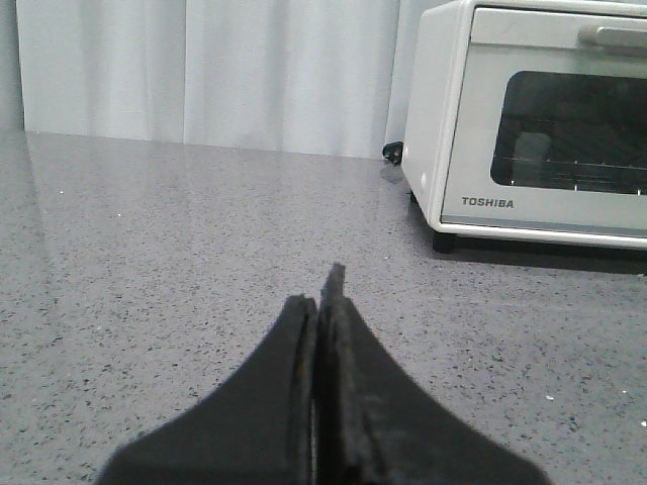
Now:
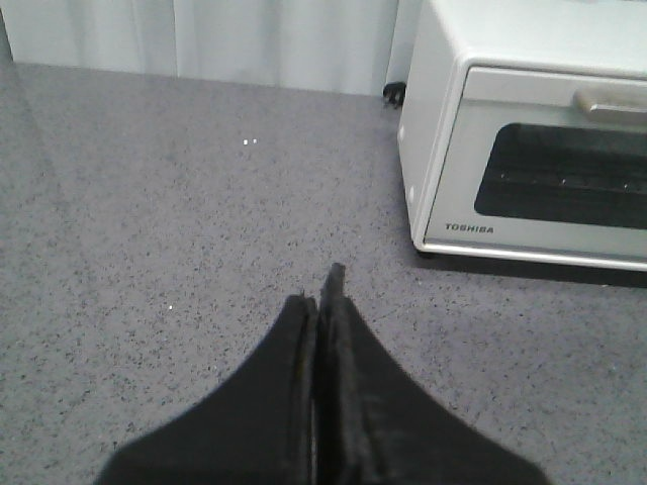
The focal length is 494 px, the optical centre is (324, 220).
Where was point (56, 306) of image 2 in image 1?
[31, 275]
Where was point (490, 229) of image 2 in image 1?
[510, 203]
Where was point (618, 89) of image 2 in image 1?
[620, 22]
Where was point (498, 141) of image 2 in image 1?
[509, 95]
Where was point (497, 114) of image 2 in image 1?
[506, 61]
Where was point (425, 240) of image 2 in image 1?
[441, 219]
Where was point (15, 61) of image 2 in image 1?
[26, 129]
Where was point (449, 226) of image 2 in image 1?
[466, 201]
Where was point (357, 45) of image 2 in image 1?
[356, 111]
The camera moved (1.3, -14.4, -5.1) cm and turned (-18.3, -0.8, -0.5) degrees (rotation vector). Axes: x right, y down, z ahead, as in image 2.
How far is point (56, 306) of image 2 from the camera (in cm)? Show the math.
In image 1: (31, 275)
Lens distortion: small
Corrected for the turn = (31, 275) rotated by (18.3, 0.8, 0.5) degrees = (36, 113)
Parallax in y = 113 - 306 = -193 px
Pixels from centre = 113 - 220 = -107 px
Depth = (focal length × move down - pixels from centre × move ahead) / parallax = (494 × (-14.4) - (-107) × (-5.1)) / (-193) = (-7113.6 - 545.7) / (-193) = -7659.3 / (-193) = 39.7 cm
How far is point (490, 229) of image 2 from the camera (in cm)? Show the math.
In image 1: (510, 203)
Lens distortion: small
Corrected for the turn = (510, 203) rotated by (18.3, 0.8, 0.5) degrees = (531, 39)
Parallax in y = 39 - 229 = -190 px
Pixels from centre = 39 - 220 = -181 px
Depth = (focal length × move down - pixels from centre × move ahead) / parallax = (494 × (-14.4) - (-181) × (-5.1)) / (-190) = (-7113.6 - 923.1) / (-190) = -8036.7 / (-190) = 42.3 cm
